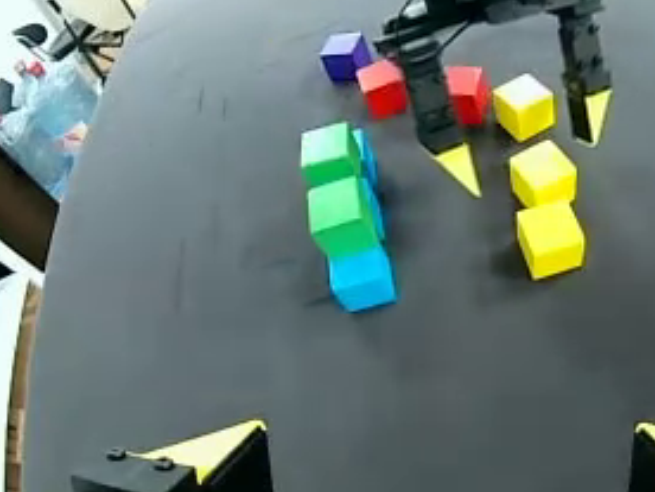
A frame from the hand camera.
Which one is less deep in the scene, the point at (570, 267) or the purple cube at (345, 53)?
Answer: the point at (570, 267)
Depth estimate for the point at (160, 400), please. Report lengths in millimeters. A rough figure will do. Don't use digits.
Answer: three hundred twenty-two millimetres
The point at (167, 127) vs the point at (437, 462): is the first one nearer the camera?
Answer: no
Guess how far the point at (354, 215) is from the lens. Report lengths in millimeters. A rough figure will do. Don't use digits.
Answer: two hundred sixty-three millimetres
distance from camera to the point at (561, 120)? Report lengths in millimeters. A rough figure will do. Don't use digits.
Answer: three hundred twenty millimetres
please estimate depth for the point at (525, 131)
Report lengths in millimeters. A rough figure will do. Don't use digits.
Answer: three hundred thirteen millimetres
